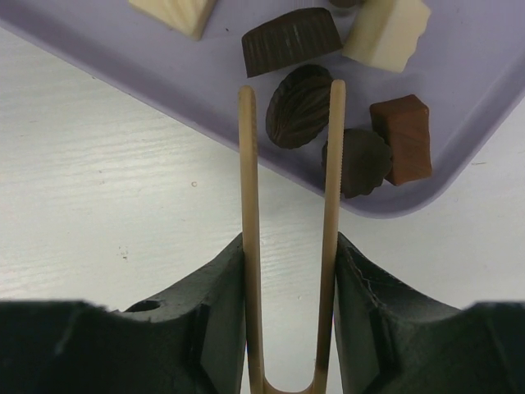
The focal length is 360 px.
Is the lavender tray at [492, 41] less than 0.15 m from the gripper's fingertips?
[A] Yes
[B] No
[A] Yes
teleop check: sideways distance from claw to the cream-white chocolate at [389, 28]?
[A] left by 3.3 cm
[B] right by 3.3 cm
[B] right by 3.3 cm
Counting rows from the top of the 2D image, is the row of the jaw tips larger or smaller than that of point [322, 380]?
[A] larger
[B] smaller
[B] smaller
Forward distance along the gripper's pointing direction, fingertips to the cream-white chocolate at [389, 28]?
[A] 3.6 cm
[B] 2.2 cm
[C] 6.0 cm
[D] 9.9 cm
[A] 3.6 cm
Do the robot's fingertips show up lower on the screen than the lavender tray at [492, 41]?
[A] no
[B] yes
[B] yes
